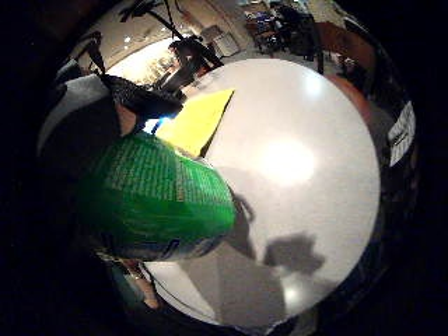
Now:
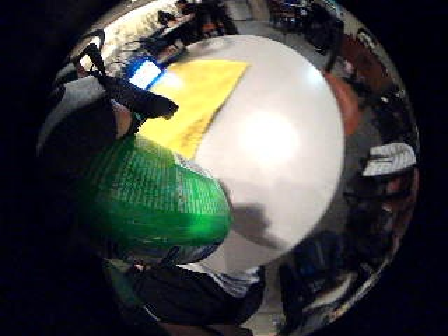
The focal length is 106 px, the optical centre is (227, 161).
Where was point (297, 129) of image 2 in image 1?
[306, 144]
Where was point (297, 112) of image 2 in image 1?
[300, 122]
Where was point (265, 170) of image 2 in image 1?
[270, 213]
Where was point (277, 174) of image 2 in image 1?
[289, 216]
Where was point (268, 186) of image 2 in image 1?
[277, 236]
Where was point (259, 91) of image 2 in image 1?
[249, 113]
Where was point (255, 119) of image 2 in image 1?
[248, 147]
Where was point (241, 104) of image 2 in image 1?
[231, 133]
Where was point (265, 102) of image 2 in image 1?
[257, 123]
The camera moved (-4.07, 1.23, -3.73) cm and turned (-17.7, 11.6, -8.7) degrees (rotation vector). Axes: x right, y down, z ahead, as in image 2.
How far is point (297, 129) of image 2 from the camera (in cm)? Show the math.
Match in image 1: (306, 144)
Lens distortion: too large to triangulate
Estimated depth: about 14.8 cm
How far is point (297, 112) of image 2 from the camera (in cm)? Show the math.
Match in image 1: (300, 122)
Lens distortion: too large to triangulate
Estimated depth: about 15.0 cm
